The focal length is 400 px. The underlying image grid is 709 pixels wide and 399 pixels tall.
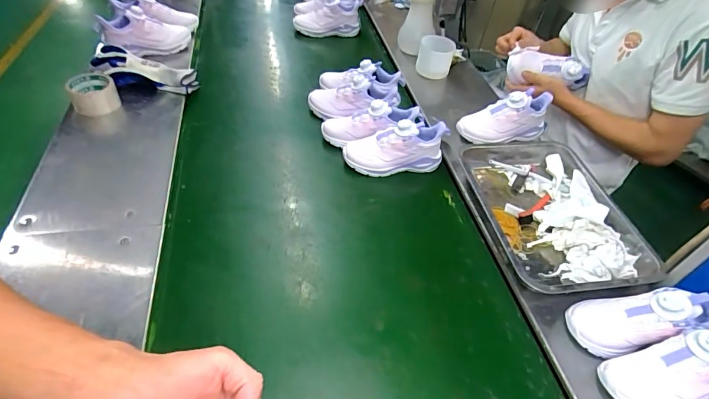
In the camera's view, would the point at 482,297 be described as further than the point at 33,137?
No

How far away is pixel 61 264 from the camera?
636 millimetres

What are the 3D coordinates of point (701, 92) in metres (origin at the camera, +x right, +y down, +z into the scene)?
(0.637, -0.197, 0.740)

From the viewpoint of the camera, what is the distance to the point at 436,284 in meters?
0.68

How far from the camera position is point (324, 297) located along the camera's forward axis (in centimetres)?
65.9

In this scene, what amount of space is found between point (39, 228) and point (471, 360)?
2.446 ft

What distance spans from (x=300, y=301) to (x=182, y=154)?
45.5cm

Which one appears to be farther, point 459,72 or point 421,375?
point 459,72

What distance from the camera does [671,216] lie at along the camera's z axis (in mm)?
2072

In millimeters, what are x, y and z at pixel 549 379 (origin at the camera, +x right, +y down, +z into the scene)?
(284, 262, 585)

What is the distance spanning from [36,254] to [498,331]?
751mm

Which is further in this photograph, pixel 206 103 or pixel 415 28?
pixel 415 28

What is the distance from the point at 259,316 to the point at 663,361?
0.56 meters

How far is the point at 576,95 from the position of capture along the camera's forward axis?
3.073 ft

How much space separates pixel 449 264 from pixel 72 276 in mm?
611

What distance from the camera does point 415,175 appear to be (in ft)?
2.95

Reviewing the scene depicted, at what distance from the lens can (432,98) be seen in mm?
1164

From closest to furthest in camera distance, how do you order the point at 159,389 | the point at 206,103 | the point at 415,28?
1. the point at 159,389
2. the point at 206,103
3. the point at 415,28

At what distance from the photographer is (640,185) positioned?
82.22 inches

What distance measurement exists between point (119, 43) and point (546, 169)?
111.4 cm

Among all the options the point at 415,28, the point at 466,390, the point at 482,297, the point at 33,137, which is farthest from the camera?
the point at 33,137

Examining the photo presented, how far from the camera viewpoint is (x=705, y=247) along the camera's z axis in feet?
1.99

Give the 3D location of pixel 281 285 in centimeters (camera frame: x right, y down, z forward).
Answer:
(-12.2, 14.4, 67.1)
